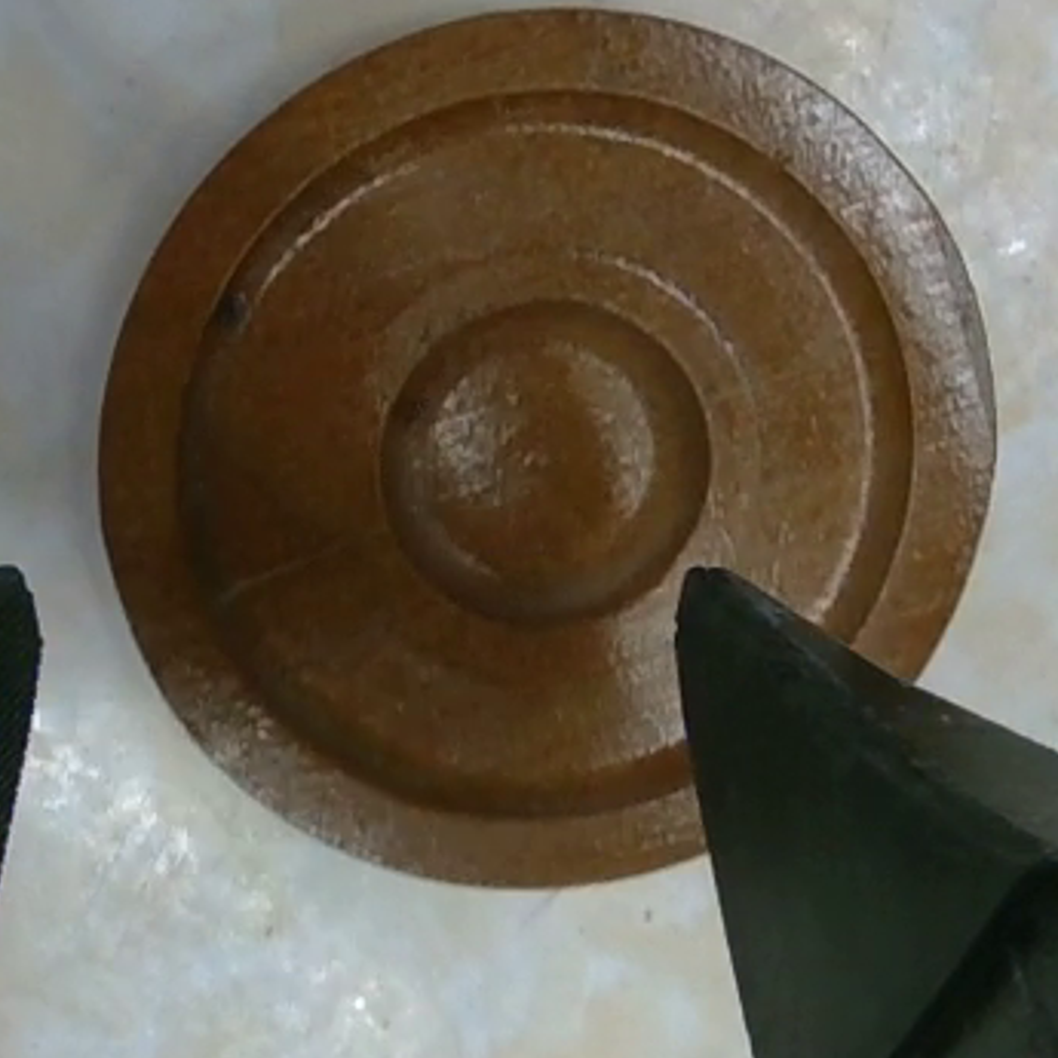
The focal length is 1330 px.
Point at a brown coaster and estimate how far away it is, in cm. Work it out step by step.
Pixel: (556, 332)
Endpoints: (189, 724), (887, 153)
Apparent size = sqrt((887 - 189)**2 + (724 - 153)**2) = 902 px
Actual size ~ 11.0 cm
Distance = focal length * actual size / apparent size = 1330 * 11.0 / 902 = 16.2 cm
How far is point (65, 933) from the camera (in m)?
0.180
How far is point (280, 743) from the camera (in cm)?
16.7
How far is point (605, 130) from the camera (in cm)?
15.5
